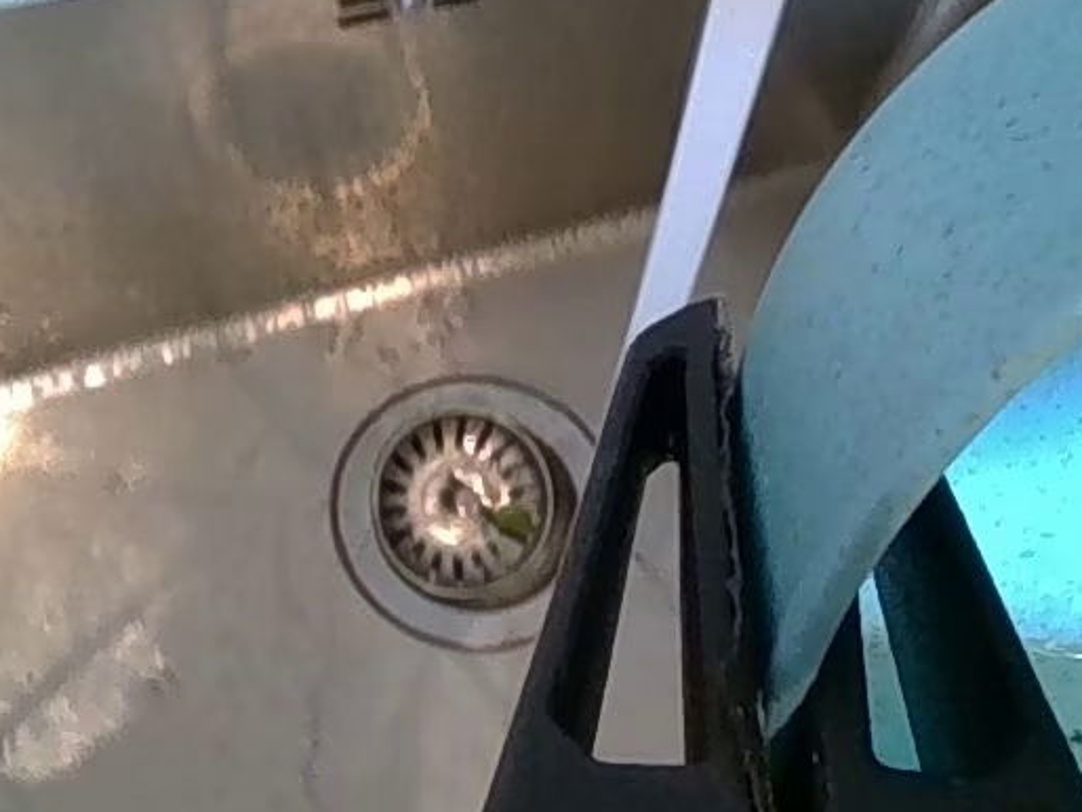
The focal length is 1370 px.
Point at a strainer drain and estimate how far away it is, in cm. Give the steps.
Pixel: (466, 455)
Edge pixels: (414, 631), (488, 379)
Size in the image = √((488 − 414)² + (631 − 379)²) = 263 px
Real size ≈ 10.6 cm
Depth = focal length × real size ÷ size in the image = 1370 × 10.6 ÷ 263 = 55.2 cm
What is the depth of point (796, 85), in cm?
55.8
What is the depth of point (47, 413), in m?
0.51
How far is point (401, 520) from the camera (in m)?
0.53
